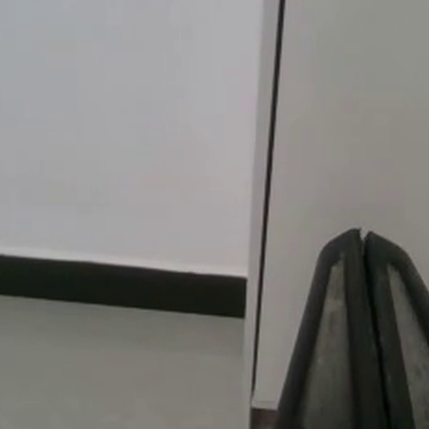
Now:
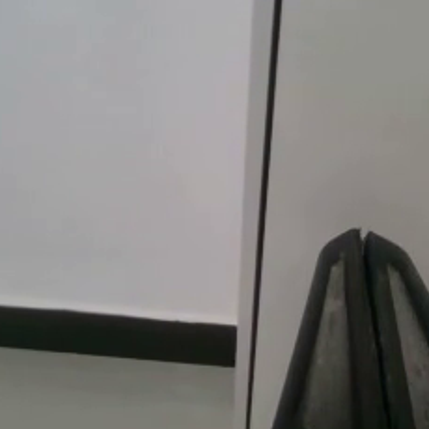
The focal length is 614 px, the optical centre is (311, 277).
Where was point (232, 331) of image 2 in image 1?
[242, 282]
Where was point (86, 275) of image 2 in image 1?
[108, 228]
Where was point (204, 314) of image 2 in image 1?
[216, 266]
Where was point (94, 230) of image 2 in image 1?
[116, 185]
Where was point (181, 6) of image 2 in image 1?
out of view
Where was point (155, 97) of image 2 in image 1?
[175, 61]
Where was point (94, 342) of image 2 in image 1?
[113, 292]
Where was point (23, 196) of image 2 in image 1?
[53, 153]
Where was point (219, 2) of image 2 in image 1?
out of view
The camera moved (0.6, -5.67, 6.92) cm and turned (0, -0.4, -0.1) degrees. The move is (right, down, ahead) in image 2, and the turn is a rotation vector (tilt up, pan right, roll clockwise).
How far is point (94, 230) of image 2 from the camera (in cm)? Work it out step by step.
Match in image 1: (116, 185)
Lens distortion: small
Corrected for the turn = (116, 185) rotated by (0, 0.4, 0.1) degrees = (121, 185)
Shift in y = 185 - 230 = -45 px
Pixels from centre = 185 - 277 = -92 px
Depth = (focal length * move down - pixels from centre * move ahead) / shift = (614 * (-5.67) - (-92) * 6.92) / (-45) = (-3481.38 - (-636.64)) / (-45) = -2844.74 / (-45) = 63.2 cm
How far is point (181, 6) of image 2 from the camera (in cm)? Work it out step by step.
Match in image 1: out of view, so can't triangulate
Depth by eye ~ 48.3 cm
